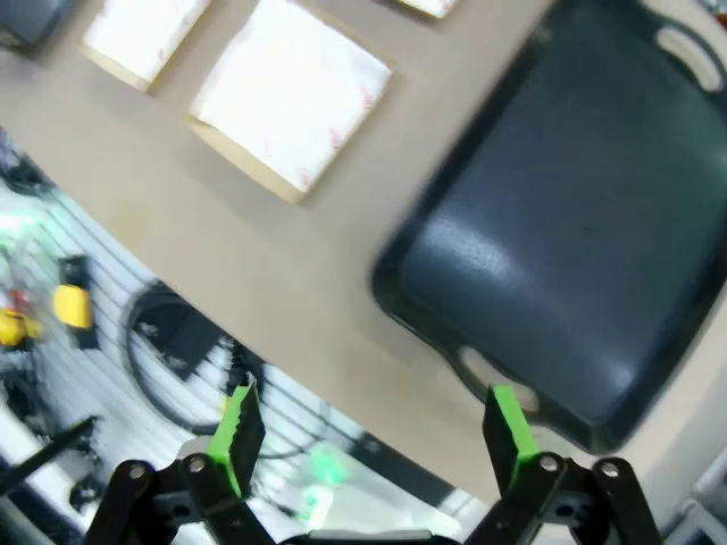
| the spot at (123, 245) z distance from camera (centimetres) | 37 |
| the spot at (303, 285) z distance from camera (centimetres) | 35 |
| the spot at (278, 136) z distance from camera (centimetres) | 34 |
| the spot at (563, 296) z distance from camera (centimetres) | 33 |
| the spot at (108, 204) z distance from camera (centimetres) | 37 |
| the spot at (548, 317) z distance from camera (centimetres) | 33 |
